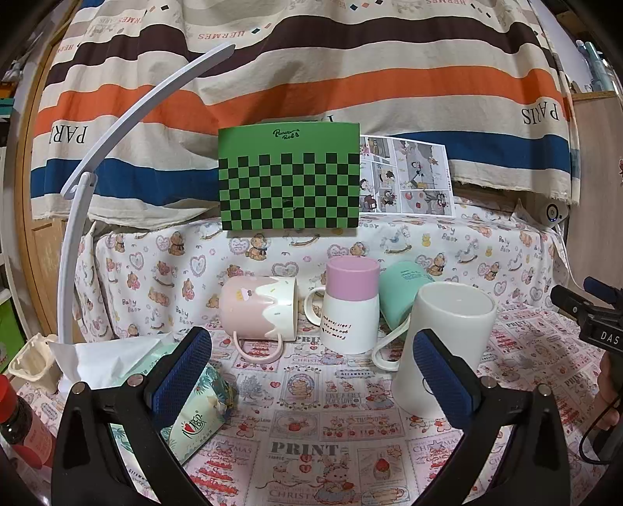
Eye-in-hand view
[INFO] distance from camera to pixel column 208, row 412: 15.7 centimeters
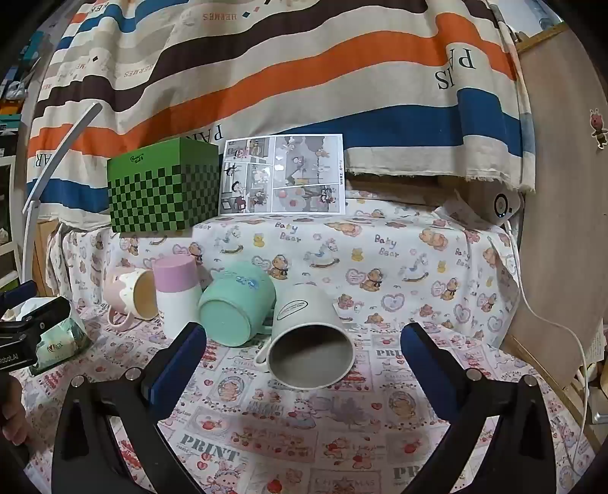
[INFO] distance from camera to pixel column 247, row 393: 20.5 centimeters
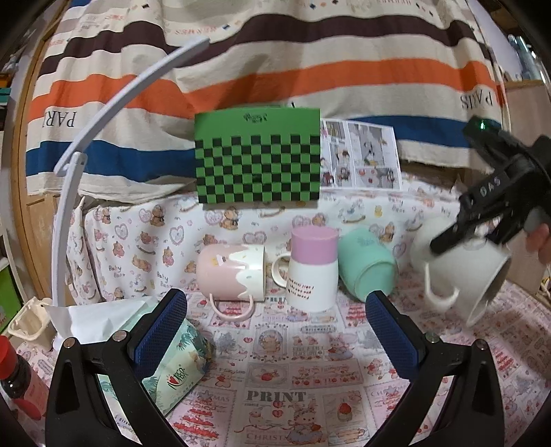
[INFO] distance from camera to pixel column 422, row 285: 31.3 centimeters
